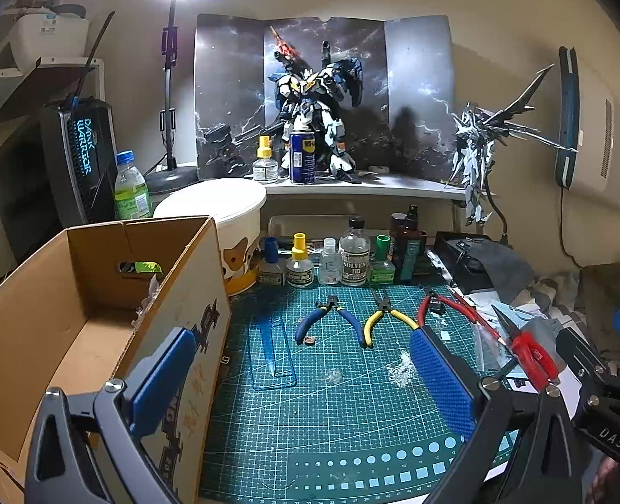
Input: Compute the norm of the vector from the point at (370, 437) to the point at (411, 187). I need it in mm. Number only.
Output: 409
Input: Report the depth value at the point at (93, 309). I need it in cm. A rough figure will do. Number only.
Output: 32
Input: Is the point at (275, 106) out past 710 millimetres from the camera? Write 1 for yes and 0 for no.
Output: 0
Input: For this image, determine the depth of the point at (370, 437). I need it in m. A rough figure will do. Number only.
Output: 0.20
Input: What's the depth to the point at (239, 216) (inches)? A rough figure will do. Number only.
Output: 13
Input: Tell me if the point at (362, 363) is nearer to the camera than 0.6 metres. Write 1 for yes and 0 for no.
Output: 1
